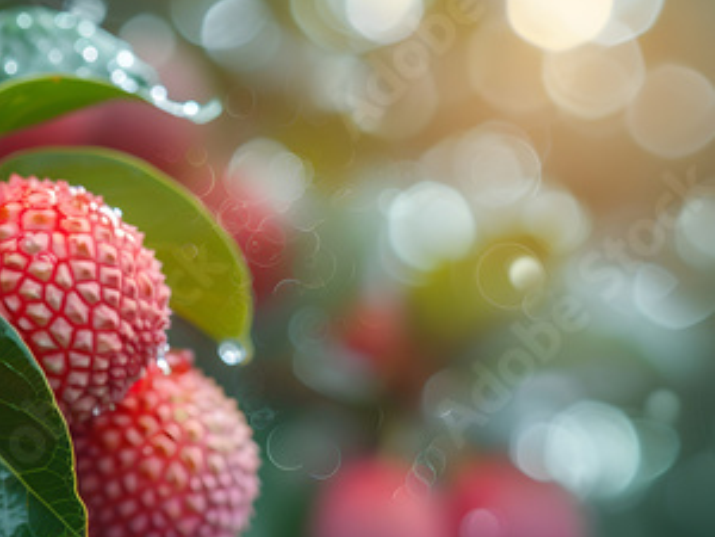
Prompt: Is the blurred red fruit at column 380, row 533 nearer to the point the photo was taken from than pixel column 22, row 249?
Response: no

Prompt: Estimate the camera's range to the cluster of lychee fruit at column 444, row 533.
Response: I'd say 39.6 centimetres.

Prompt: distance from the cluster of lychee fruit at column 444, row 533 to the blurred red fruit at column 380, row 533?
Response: They're about 2.3 centimetres apart.

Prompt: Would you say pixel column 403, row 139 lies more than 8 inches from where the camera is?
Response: yes

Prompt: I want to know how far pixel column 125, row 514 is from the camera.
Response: Pixel column 125, row 514 sits about 26.5 centimetres away.

